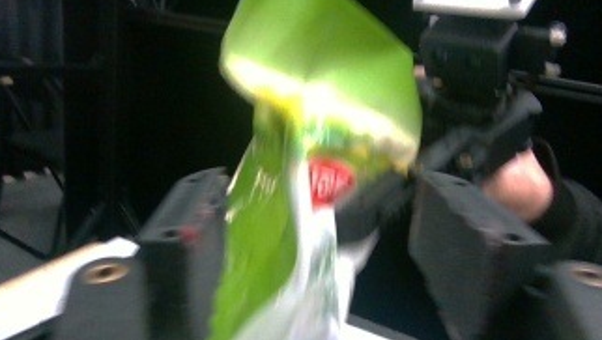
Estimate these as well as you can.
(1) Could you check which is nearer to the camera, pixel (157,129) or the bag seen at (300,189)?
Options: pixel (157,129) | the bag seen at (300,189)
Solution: the bag seen at (300,189)
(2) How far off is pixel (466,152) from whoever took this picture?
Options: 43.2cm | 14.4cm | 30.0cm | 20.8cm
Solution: 20.8cm
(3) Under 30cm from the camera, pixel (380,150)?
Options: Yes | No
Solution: Yes
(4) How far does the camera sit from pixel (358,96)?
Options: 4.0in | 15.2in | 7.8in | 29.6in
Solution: 7.8in
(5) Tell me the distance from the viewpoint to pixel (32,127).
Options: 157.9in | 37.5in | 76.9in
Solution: 76.9in
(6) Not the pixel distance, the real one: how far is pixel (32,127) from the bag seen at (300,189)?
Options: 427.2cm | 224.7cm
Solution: 224.7cm
